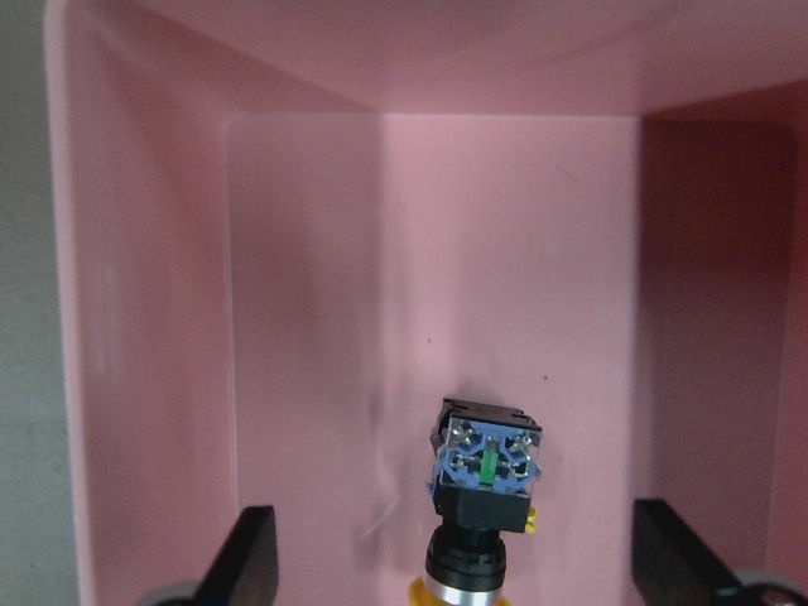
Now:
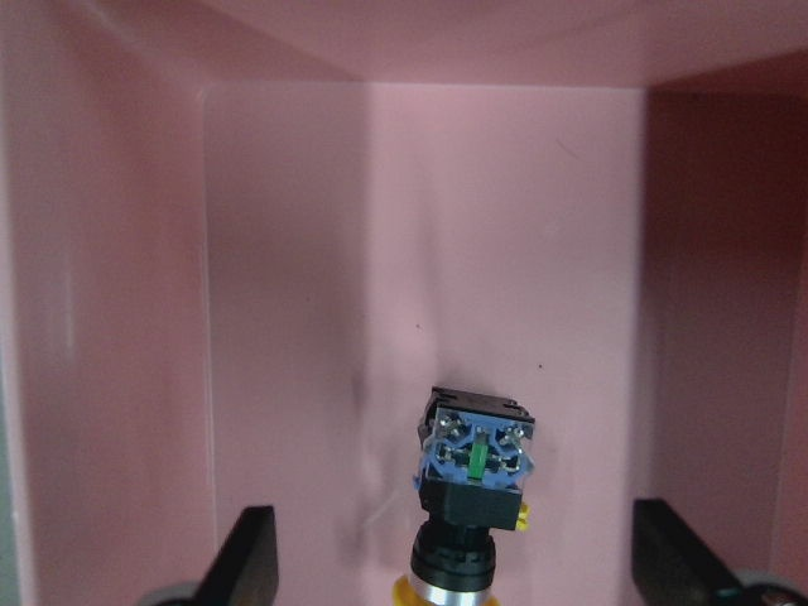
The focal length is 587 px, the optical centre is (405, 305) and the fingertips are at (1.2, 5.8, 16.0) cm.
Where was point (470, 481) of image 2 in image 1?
[481, 486]
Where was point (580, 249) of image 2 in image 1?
[581, 266]
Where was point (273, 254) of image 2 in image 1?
[292, 274]
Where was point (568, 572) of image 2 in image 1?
[574, 573]
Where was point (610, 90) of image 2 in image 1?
[607, 118]
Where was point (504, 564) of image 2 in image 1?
[514, 566]
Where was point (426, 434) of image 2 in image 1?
[439, 443]
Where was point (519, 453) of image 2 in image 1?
[527, 460]
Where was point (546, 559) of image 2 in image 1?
[553, 560]
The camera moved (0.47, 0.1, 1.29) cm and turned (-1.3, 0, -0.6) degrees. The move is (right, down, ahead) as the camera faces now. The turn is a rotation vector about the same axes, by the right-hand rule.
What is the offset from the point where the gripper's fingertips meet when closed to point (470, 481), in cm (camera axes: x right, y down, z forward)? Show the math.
Same point in image 1: (481, 486)
Lens distortion: small
With the camera's turn undone = (481, 486) rotated by (1.3, 0, 0.6) degrees = (479, 472)
Parallax in x = 479 - 470 = 9 px, too small to triangulate
Estimated depth ≈ 19.0 cm
Right of the camera = (x - centre x) · depth / focal length = (470 - 405) · 19.0 / 587 = 2.1 cm
Down from the camera = (y - centre y) · depth / focal length = (481 - 305) · 19.0 / 587 = 5.7 cm
Offset = (right, down, depth) - fingertips = (2.1, 5.7, 19.0) - (1.2, 5.8, 16.0) = (0.9, -0.1, 3.0) cm
Is that point where the fingertips would close? no
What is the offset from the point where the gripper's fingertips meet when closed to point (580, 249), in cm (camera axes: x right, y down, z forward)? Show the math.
Same point in image 1: (581, 266)
Lens distortion: small
With the camera's turn undone = (581, 266) rotated by (1.3, 0, 0.6) degrees = (582, 254)
Parallax in y = 254 - 249 = 5 px, too small to triangulate
Estimated depth ≈ 21.1 cm
Right of the camera = (x - centre x) · depth / focal length = (580 - 405) · 21.1 / 587 = 6.3 cm
Down from the camera = (y - centre y) · depth / focal length = (249 - 305) · 21.1 / 587 = -2.0 cm
Offset = (right, down, depth) - fingertips = (6.3, -2.0, 21.1) - (1.2, 5.8, 16.0) = (5.1, -7.8, 5.1) cm
Is that point where the fingertips would close? no
